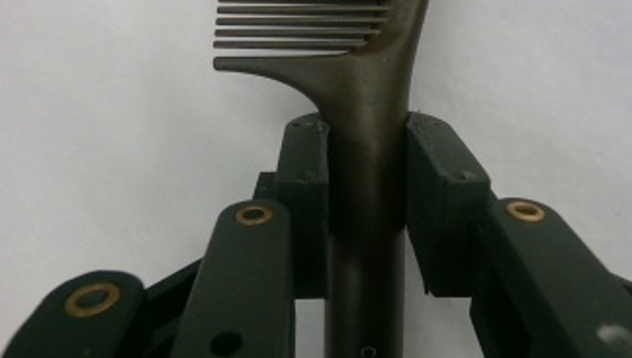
distance from camera to point (x=316, y=198)?
Answer:
Approx. 78 mm.
In this image, is point (x=533, y=98) over 70 mm away from the camera?
Answer:
Yes.
For this image, determine the depth of point (x=317, y=186).
Answer:
Approx. 77 mm.
